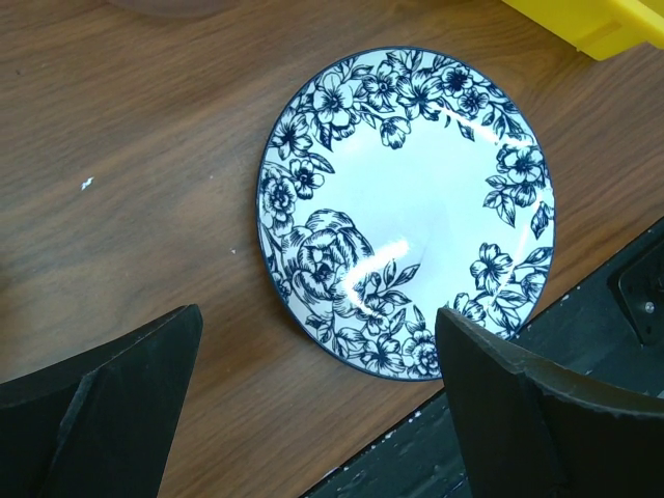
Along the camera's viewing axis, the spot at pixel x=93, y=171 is 22.5 centimeters out.
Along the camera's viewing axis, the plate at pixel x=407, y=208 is 27.7 centimeters out.
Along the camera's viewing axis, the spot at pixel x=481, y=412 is 10.4 centimeters out.
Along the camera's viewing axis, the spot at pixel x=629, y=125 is 36.1 centimeters out.
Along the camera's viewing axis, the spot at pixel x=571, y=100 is 34.0 centimeters out.
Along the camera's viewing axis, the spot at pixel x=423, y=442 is 28.0 centimeters out.
